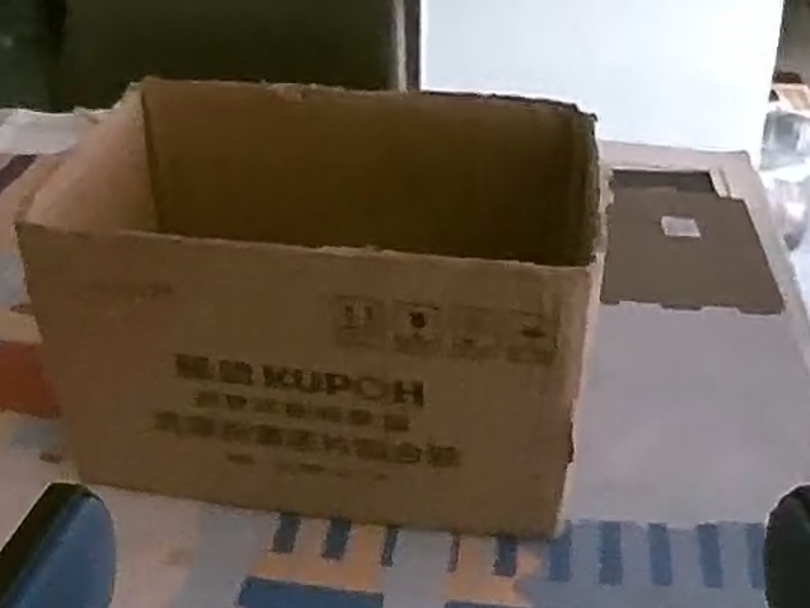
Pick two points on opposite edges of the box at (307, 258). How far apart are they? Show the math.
Actual span ≈ 20.7 cm
Edges: (286, 512), (322, 87)
Span in pixels = √((322 - 286)² + (512 - 87)²) = 427 px
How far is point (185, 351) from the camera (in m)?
0.367
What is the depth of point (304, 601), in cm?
37.2
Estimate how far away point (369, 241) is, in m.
0.497
